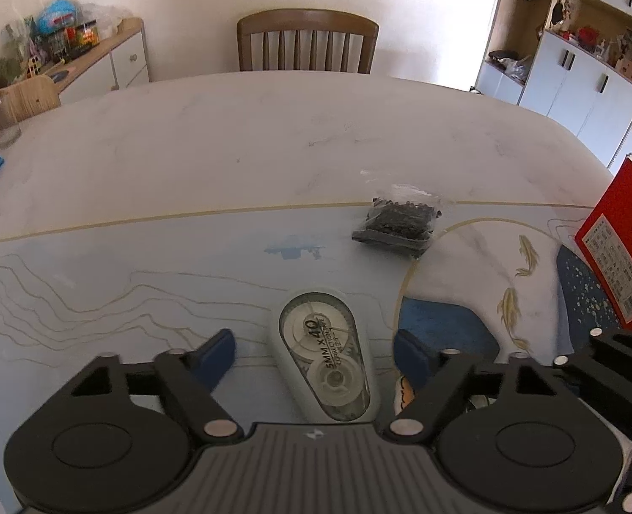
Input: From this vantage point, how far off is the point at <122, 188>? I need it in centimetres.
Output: 23.3 cm
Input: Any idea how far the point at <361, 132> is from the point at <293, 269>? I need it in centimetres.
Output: 18.6 cm
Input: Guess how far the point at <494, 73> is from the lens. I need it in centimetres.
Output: 216.6 cm
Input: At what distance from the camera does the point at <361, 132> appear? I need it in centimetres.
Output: 30.8 cm
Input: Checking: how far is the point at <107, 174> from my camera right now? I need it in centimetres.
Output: 24.5 cm
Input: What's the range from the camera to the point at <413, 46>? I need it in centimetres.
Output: 96.3 cm
